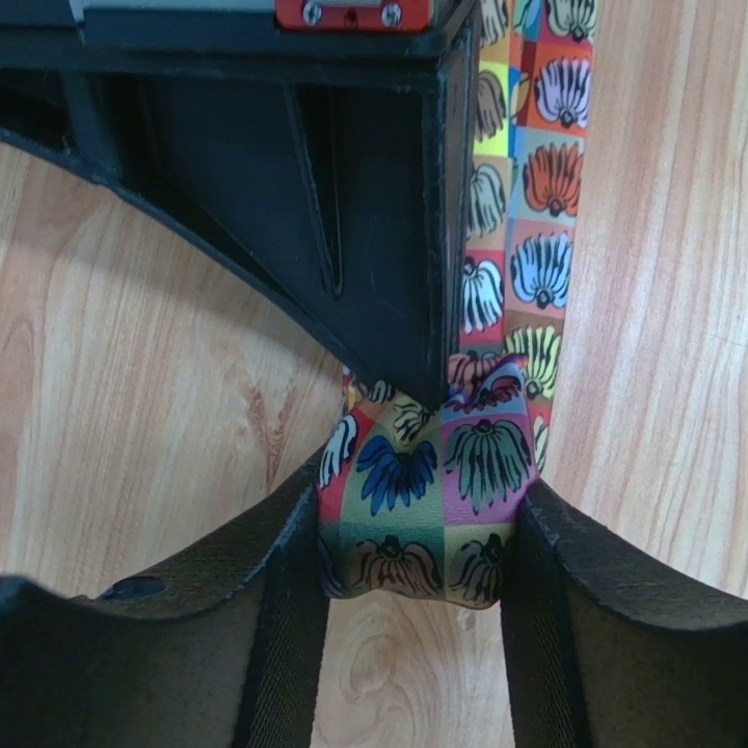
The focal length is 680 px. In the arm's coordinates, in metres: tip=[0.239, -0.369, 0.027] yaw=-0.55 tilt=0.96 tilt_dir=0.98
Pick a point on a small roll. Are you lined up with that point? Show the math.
Small roll: pixel (433, 499)
Where the gripper would land if lowered vertically: (416, 466)
Gap right in the picture: about 0.002 m
Gap up in the picture: about -0.006 m
Picture right, in the arm's axes = (cos(yaw), sin(yaw)) = (cos(-0.55), sin(-0.55)) = (0.853, -0.523)
Picture up, in the arm's axes = (-sin(yaw), cos(yaw)) = (0.523, 0.853)
Move = gap right * picture right + gap up * picture up = 0.002 * (0.853, -0.523) + (-0.006) * (0.523, 0.853) = (-0.001, -0.006) m
Target = tip + move = (0.239, -0.369) + (-0.001, -0.006) = (0.238, -0.375) m
Distance to move = sqrt((-0.001)^2 + (-0.006)^2) = 0.006 m
Lined up (within 0.02 m)? 0.006 < 0.02, so yes
